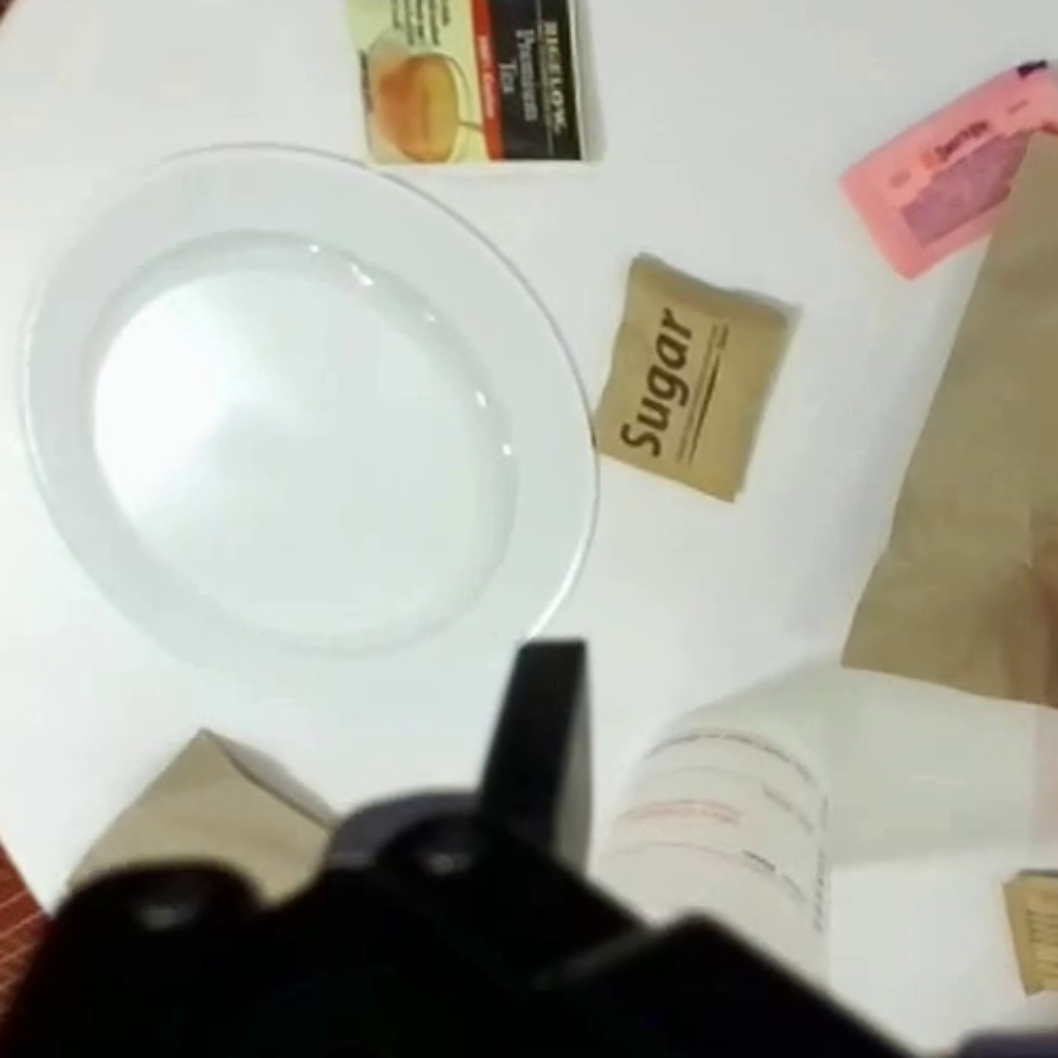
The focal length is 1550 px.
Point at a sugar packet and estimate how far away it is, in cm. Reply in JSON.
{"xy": [694, 378], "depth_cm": 44.4}
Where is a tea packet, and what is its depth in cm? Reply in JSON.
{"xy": [468, 66], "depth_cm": 41.7}
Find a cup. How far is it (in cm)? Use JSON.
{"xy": [732, 804], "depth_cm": 44.6}
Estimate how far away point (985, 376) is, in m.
0.431
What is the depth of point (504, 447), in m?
0.465
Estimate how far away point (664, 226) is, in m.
0.431
